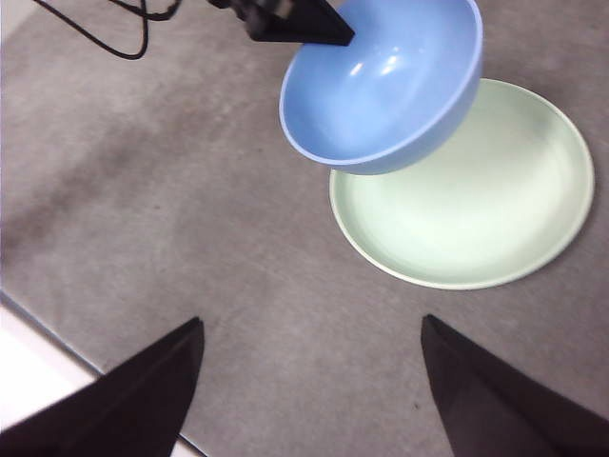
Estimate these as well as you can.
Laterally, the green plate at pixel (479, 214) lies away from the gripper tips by 5.3 in right.
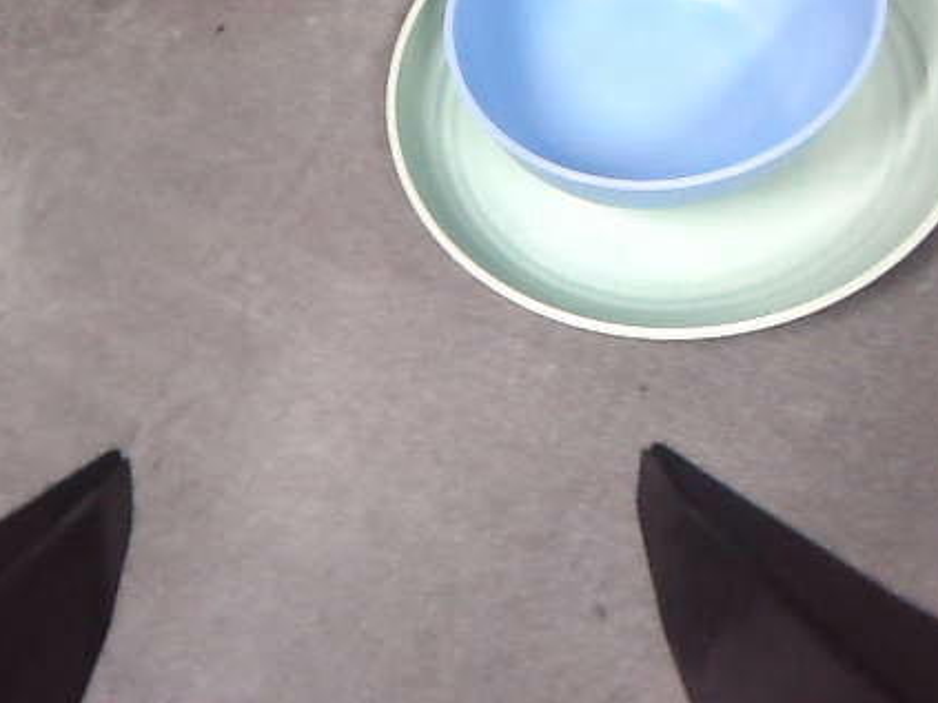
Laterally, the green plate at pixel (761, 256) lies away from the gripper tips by 4.9 in right.
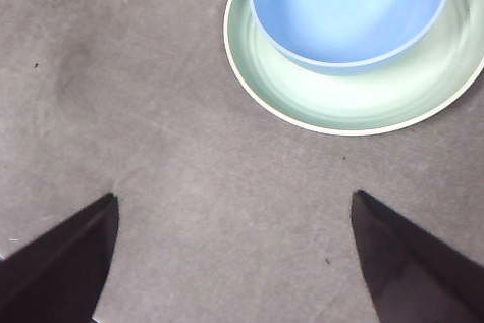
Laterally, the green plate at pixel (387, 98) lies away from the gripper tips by 4.4 in right.
